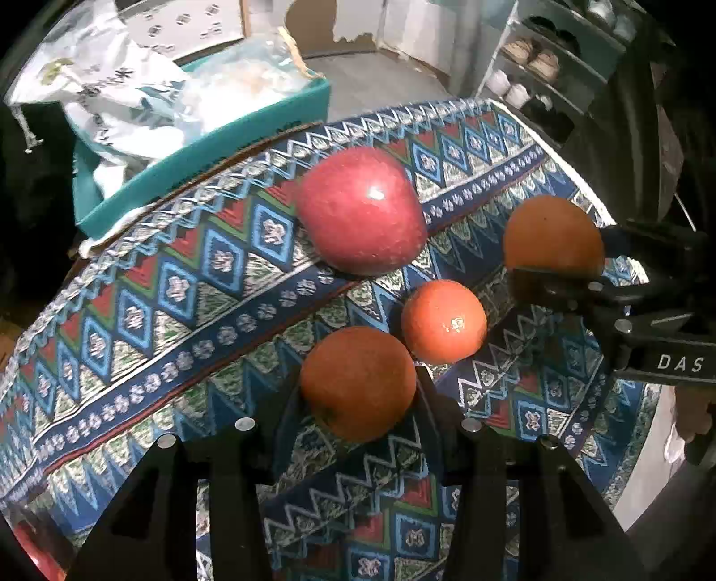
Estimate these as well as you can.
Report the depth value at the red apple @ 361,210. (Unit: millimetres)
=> 115 mm
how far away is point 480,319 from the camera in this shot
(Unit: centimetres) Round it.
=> 13 cm
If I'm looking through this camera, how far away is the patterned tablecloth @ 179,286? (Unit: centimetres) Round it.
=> 14 cm
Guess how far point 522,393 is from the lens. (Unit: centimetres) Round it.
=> 16 cm
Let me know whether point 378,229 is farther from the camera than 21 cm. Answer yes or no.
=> no
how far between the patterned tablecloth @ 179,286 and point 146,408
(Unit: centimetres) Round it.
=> 8 cm
